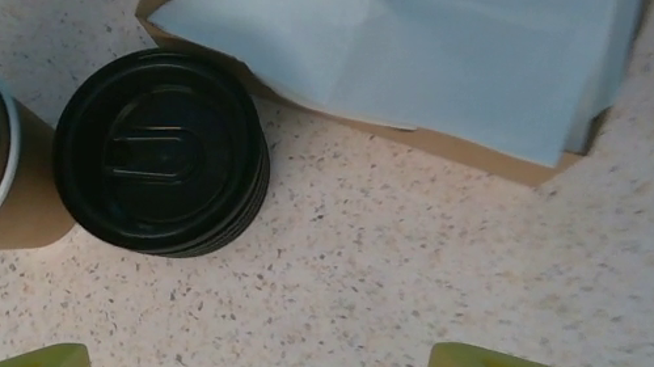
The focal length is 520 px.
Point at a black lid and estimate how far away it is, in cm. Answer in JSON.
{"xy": [163, 156], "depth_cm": 23.6}
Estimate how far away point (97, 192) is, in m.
0.225
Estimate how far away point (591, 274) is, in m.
0.235
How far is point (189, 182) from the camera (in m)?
0.233
